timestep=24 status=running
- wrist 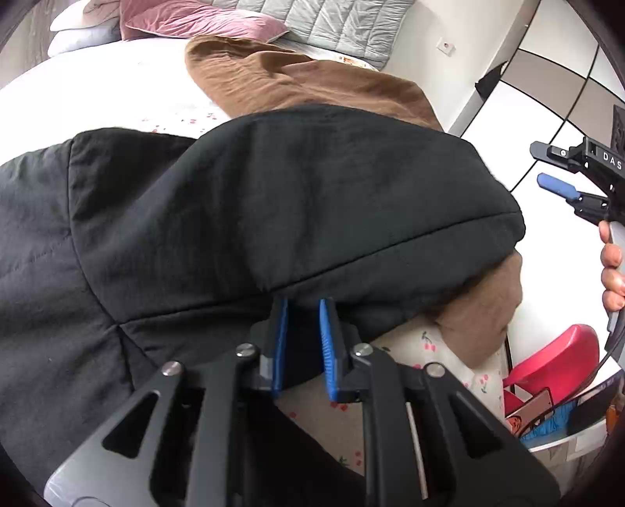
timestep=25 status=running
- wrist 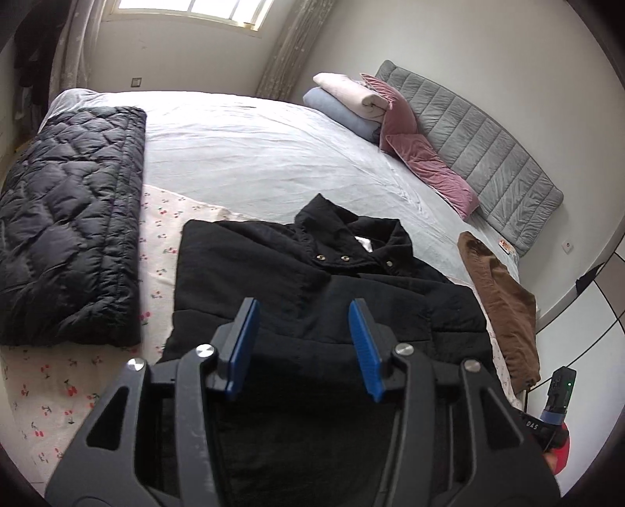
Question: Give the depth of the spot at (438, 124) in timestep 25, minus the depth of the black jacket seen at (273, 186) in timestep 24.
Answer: 126.4 cm

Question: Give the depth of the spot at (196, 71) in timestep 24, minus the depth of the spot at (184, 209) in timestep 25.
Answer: -10.2 cm

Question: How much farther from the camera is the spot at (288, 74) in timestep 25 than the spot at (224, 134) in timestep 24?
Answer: 181.9 cm

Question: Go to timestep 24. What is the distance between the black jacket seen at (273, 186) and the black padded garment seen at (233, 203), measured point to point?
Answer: 2.4 cm

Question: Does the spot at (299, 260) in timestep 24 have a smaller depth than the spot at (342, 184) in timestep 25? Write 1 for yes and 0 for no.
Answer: 1

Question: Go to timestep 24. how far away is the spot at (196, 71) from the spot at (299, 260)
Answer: 34.7 cm

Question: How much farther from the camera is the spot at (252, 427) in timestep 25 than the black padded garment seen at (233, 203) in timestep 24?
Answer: 4.6 cm

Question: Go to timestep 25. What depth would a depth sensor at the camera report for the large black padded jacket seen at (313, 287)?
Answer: 31.4 cm

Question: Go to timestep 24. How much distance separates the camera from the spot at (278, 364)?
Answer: 7.0 cm

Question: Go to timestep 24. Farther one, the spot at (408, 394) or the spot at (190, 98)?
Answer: the spot at (190, 98)

